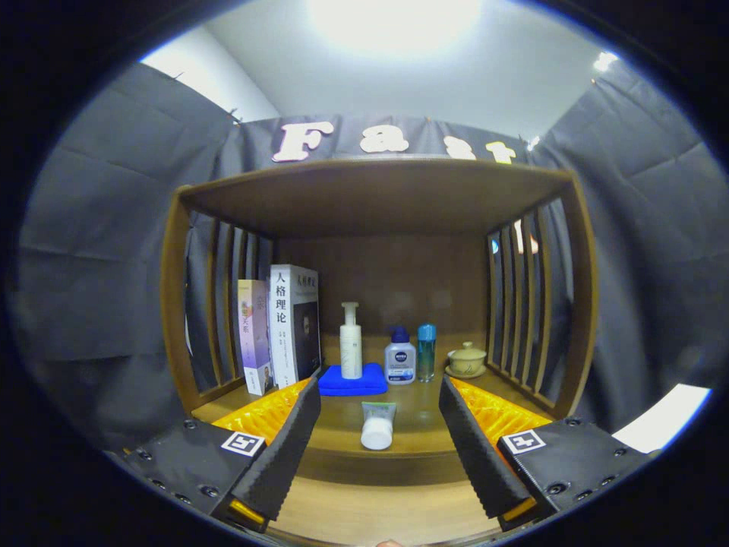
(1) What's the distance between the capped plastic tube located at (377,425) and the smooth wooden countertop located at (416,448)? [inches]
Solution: Around 2.4 inches, point to point.
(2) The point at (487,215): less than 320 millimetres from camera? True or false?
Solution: False.
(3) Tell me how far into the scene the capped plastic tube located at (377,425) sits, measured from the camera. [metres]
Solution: Somewhere near 0.245 metres.
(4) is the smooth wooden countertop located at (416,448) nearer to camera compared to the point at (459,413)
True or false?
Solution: False.
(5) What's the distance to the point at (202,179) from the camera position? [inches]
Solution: Somewhere near 35.4 inches.
